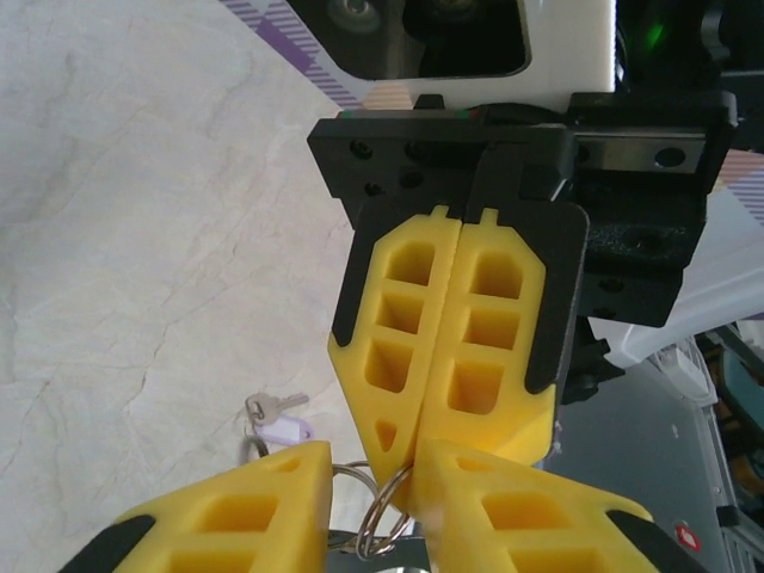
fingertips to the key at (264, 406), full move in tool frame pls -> 8.4 cm left, 16.4 cm down, 21.2 cm forward
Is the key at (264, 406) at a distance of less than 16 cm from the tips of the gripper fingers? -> No
